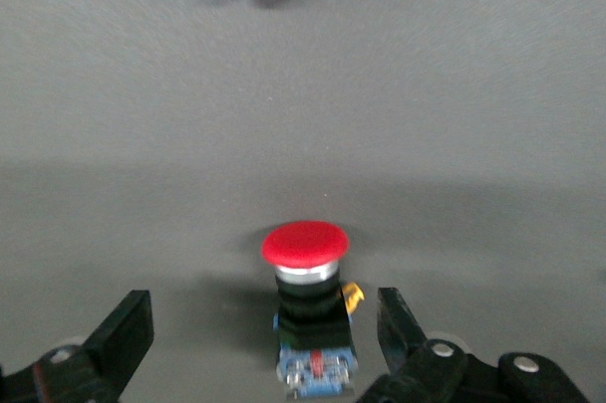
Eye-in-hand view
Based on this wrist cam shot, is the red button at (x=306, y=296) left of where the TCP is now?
no
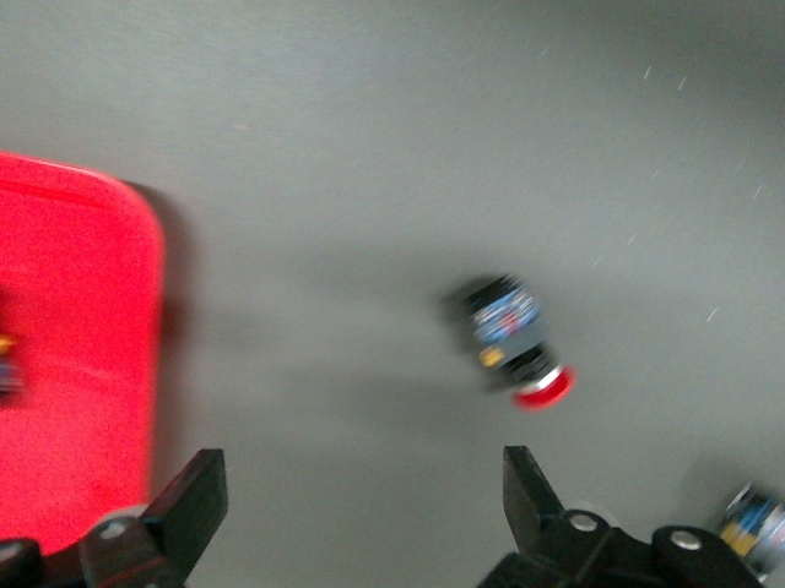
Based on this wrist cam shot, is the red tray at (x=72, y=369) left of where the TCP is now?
yes
